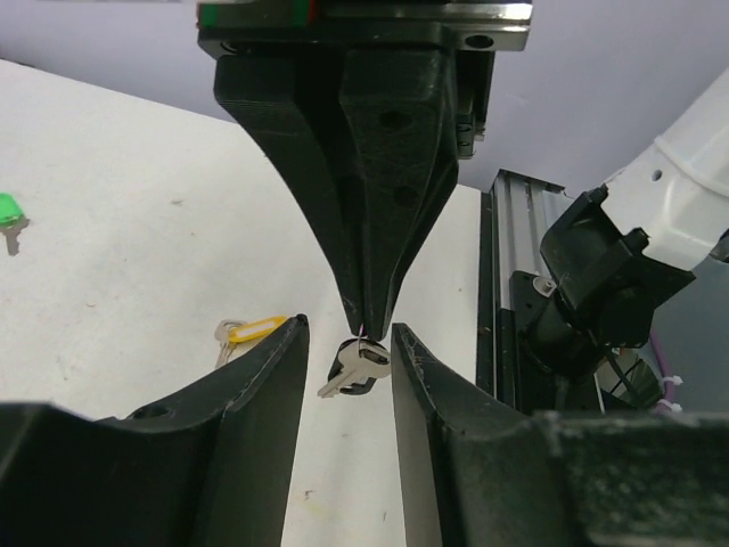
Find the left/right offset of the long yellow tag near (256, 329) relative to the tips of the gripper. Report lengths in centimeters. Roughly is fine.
left by 8 centimeters
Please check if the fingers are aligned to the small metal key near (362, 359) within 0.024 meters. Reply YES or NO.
NO
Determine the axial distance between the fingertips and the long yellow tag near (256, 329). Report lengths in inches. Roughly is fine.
approx. 4 inches
